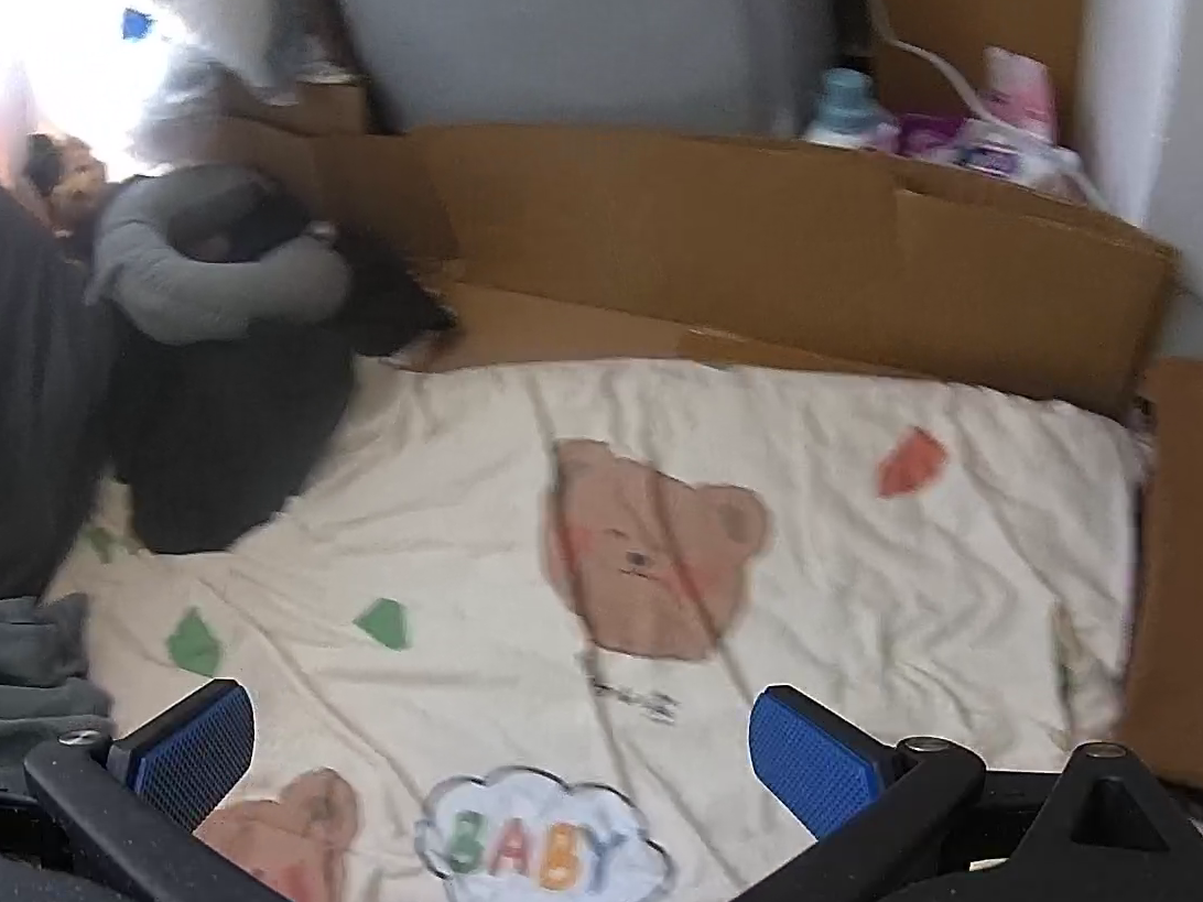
From the camera's view, which way should the printed bear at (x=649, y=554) not be slid if it is meant to get closer to the bottle at (x=852, y=122) sideways: right or left?
[A] left
[B] right
[A] left
To stop the bottle at (x=852, y=122) from being pushed sideways into the printed bear, which side of the bottle at (x=852, y=122) should a stopper go on, left or right, as the camera sees it?
[A] right
[B] left
[B] left
